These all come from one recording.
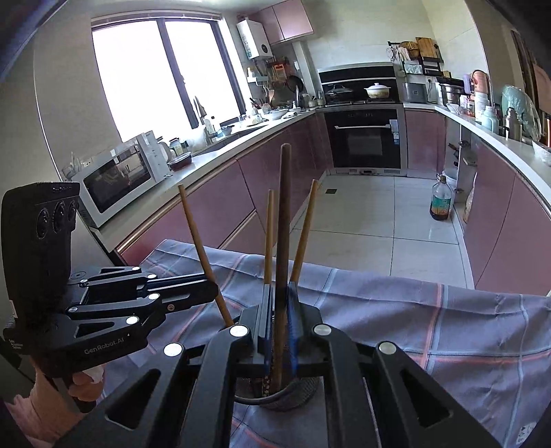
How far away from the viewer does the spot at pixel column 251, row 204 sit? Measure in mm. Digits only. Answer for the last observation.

1152

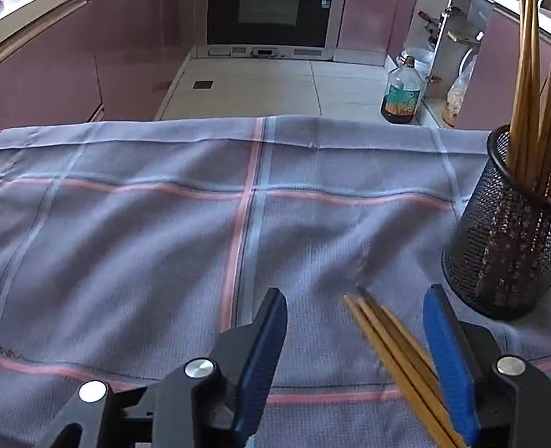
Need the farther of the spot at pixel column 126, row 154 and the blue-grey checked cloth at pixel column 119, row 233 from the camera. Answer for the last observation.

spot at pixel column 126, row 154

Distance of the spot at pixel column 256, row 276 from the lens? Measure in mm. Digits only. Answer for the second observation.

226

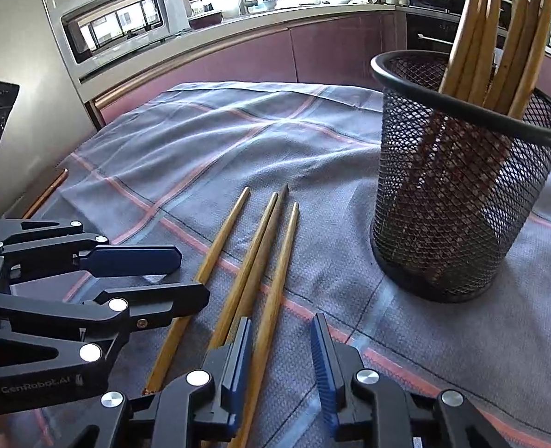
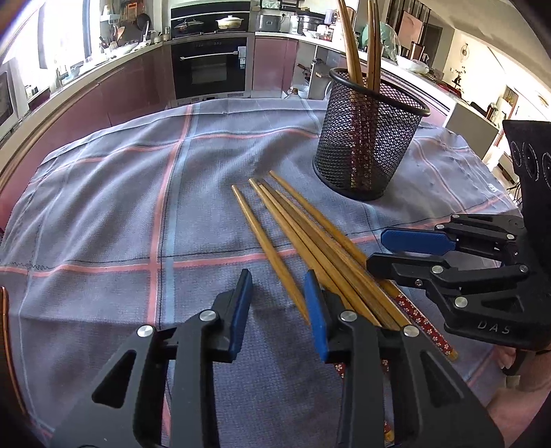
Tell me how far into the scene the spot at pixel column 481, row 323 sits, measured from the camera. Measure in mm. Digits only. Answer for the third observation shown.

105

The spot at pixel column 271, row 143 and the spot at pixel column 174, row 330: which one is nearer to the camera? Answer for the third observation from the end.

spot at pixel column 174, row 330

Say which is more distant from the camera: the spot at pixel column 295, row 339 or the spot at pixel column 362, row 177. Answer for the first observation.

spot at pixel column 362, row 177

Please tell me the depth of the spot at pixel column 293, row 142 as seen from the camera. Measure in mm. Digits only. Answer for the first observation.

1543

